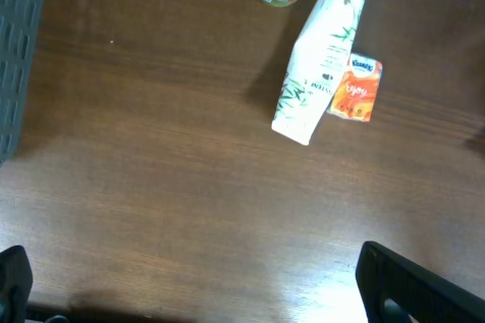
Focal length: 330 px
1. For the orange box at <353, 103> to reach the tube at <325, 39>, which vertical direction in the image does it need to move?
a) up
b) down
a
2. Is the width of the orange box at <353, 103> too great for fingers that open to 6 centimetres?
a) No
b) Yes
a
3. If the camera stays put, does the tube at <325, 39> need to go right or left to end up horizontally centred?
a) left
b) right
a
